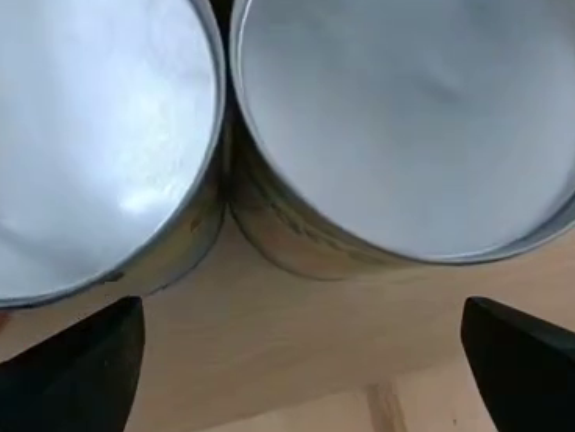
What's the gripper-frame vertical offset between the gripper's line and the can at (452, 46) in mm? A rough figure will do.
55 up
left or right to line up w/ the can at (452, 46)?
right
